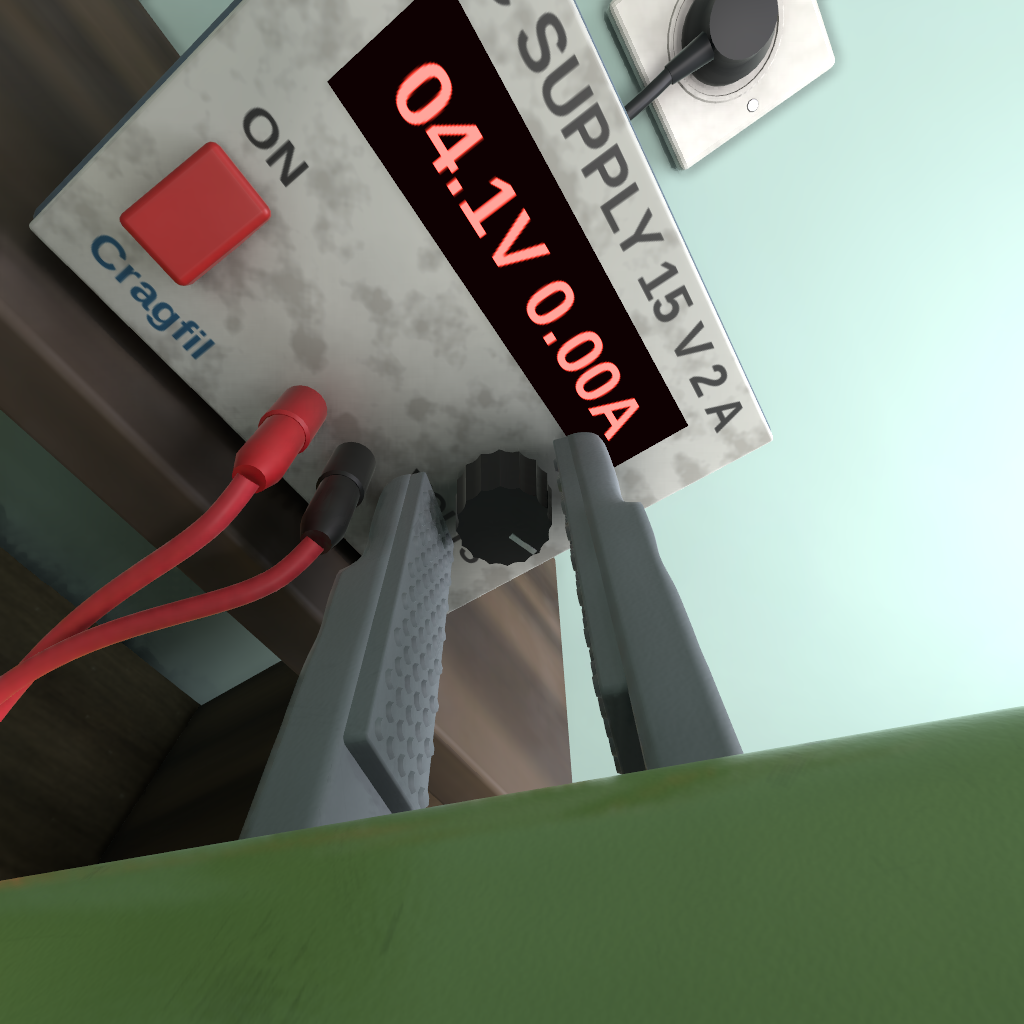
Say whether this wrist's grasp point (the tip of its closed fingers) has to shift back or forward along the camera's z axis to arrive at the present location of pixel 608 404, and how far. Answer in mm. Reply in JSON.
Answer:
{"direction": "back", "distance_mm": 21}

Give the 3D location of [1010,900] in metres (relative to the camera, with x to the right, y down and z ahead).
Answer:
(0.029, 0.023, 0.033)

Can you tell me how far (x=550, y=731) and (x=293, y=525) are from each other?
0.121 m

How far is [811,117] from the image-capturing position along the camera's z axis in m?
0.246

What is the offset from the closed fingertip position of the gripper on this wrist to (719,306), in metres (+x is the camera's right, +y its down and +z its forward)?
(0.106, -0.091, 0.138)

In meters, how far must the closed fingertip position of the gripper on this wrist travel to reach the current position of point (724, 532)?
0.241

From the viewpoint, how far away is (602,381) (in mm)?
122

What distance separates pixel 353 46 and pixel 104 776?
37.9 cm

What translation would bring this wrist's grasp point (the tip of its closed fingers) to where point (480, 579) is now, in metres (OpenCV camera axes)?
(-0.005, 0.029, 0.005)

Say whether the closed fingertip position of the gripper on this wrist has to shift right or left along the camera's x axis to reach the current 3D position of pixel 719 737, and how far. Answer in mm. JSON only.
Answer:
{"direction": "right", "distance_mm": 24}

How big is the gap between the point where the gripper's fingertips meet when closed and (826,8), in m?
0.244

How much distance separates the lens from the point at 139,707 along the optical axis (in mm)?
356

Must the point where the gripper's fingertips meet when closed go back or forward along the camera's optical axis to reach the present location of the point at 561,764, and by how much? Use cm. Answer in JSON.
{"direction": "forward", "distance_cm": 5.3}

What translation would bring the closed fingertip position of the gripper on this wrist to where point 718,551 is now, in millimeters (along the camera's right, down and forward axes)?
(131, 36, 207)

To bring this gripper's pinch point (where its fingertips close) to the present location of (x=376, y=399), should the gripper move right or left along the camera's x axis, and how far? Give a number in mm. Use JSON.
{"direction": "left", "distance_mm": 26}

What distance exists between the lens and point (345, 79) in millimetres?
94

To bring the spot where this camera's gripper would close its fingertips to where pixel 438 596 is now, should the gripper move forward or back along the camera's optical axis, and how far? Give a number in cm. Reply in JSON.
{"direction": "back", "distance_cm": 2.9}

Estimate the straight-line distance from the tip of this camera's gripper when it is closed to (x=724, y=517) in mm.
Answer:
235

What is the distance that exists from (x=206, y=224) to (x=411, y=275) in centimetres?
3.6

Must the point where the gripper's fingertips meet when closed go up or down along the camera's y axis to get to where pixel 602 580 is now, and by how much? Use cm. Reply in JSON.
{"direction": "down", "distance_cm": 2.1}
